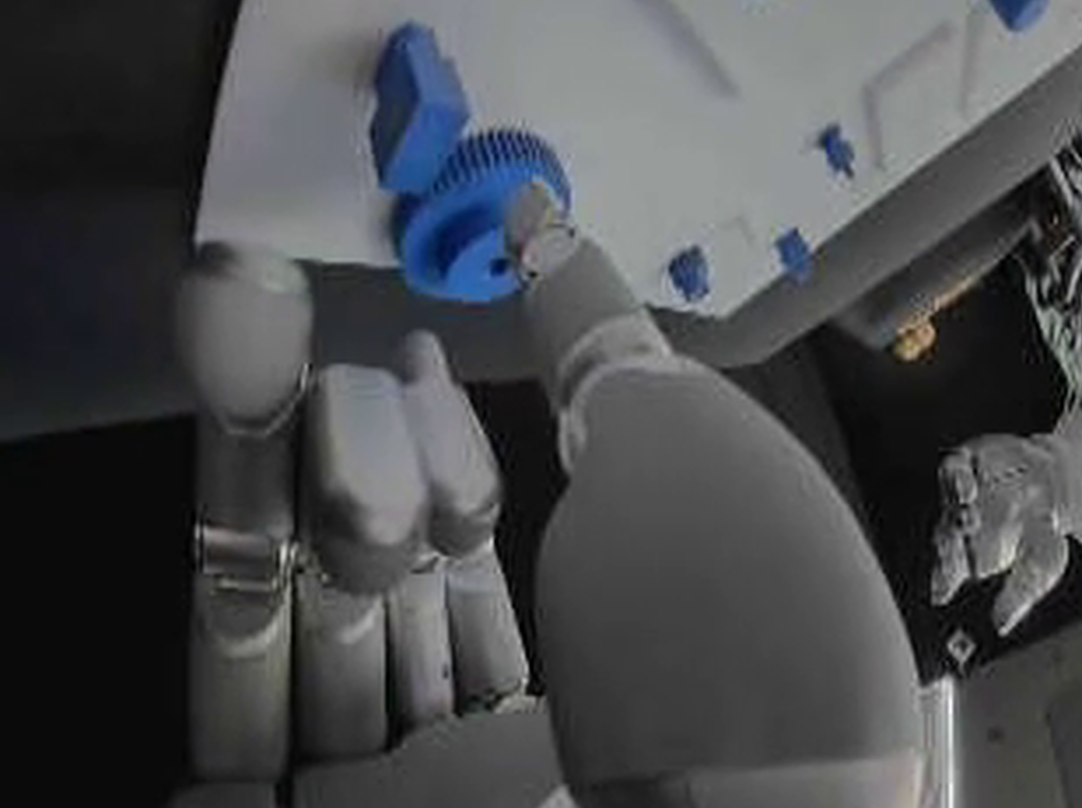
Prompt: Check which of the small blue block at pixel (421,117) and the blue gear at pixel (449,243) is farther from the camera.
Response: The blue gear

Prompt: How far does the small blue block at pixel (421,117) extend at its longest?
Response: About 3.1 centimeters

